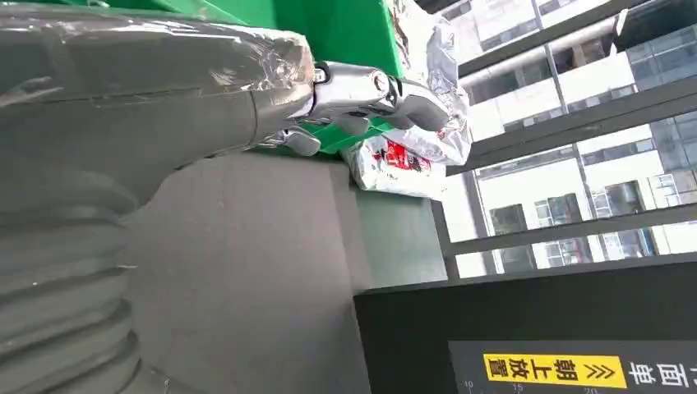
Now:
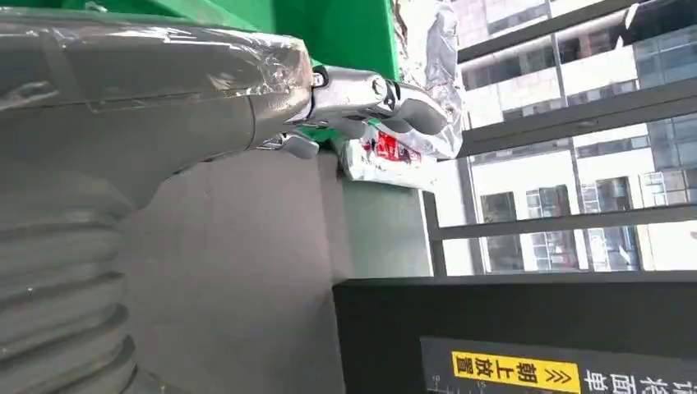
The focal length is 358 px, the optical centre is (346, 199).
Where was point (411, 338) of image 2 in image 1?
[439, 344]
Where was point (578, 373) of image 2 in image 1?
[621, 367]
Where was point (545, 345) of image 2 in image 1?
[582, 339]
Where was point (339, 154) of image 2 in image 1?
[350, 165]
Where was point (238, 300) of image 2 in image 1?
[260, 311]
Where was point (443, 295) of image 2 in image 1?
[469, 295]
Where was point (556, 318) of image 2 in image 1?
[590, 308]
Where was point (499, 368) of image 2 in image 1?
[535, 368]
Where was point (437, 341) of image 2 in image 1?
[466, 344]
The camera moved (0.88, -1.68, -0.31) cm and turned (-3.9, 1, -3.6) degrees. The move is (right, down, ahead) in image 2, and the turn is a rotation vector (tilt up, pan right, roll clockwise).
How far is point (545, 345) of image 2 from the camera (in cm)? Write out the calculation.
In image 1: (582, 339)
Lens distortion: small
Without the rotation = (582, 339) rotated by (3.9, -1, 3.6) degrees = (559, 324)
Disparity in y = 324 − 345 = -21 px
Pixels from centre = 324 − 199 = 125 px
Depth = (focal length × move down − pixels from centre × move ahead) / disparity = (358 × (-1.68) − 125 × (-0.31)) / (-21) = (-601.44 − (-38.75)) / (-21) = -562.69 / (-21) = 26.8 cm
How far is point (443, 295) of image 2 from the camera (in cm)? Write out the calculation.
In image 1: (469, 295)
Lens distortion: small
Without the rotation = (469, 295) rotated by (3.9, -1, 3.6) degrees = (455, 276)
Disparity in y = 276 − 295 = -19 px
Pixels from centre = 276 − 199 = 77 px
Depth = (focal length × move down − pixels from centre × move ahead) / disparity = (358 × (-1.68) − 77 × (-0.31)) / (-19) = (-601.44 − (-23.87)) / (-19) = -577.57 / (-19) = 30.4 cm
